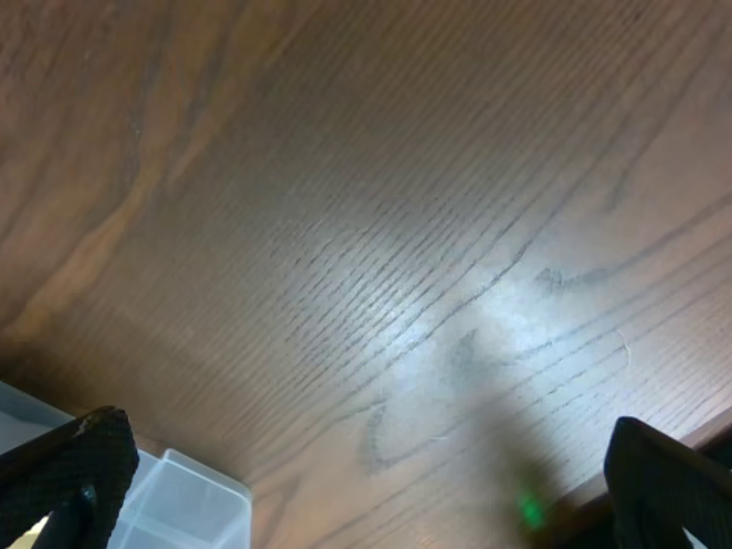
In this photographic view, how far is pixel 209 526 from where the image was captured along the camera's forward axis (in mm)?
346

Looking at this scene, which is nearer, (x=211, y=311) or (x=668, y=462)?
(x=668, y=462)

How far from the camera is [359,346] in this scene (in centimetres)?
29.1

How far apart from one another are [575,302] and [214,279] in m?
0.205

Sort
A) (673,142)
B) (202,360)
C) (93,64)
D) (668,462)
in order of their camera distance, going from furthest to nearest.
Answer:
1. (202,360)
2. (673,142)
3. (93,64)
4. (668,462)

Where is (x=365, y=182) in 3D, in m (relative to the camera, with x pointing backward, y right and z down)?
(-0.249, 0.000, -0.046)

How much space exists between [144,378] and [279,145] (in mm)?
162

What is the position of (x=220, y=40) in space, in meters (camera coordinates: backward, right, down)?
(-0.216, -0.064, -0.103)

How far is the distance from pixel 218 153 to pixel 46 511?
7.53 inches

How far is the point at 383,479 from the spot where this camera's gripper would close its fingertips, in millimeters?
268

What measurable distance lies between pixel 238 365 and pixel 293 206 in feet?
0.341

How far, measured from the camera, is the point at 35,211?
244mm

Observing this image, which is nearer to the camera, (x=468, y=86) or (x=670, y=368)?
(x=468, y=86)

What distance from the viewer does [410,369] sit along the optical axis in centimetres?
30.1

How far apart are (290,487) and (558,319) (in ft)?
0.685

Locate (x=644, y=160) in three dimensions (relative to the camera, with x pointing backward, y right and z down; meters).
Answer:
(-0.253, 0.143, -0.058)

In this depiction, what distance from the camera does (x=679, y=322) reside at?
0.980ft

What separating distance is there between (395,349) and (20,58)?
233 millimetres

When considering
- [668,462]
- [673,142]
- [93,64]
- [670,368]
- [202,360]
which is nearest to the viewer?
[668,462]

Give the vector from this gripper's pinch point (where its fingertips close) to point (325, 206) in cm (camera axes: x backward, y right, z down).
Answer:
(-15.7, -2.0, -6.9)

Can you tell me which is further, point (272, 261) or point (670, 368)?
point (670, 368)

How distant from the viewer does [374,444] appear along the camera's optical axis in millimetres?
326

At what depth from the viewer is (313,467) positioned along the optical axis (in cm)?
33.1

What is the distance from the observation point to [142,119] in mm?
229

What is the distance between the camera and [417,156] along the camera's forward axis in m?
0.244

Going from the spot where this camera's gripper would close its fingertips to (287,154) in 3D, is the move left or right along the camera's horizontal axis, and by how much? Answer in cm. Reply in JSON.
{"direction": "left", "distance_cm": 3.7}

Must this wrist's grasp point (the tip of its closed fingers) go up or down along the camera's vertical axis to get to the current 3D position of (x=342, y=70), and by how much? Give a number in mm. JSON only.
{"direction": "up", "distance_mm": 127}
